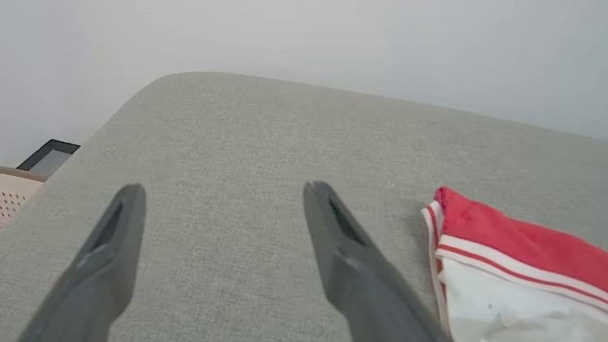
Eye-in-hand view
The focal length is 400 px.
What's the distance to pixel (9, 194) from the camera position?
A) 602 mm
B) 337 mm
A) 602 mm
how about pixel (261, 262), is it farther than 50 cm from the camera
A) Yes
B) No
B) No
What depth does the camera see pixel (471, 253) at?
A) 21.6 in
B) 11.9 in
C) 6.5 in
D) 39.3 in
B) 11.9 in
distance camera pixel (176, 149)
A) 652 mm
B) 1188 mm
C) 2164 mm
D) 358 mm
D) 358 mm
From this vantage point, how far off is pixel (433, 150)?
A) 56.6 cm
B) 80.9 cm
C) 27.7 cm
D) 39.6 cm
D) 39.6 cm
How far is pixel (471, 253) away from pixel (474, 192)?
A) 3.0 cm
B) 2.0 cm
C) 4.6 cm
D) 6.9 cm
D) 6.9 cm
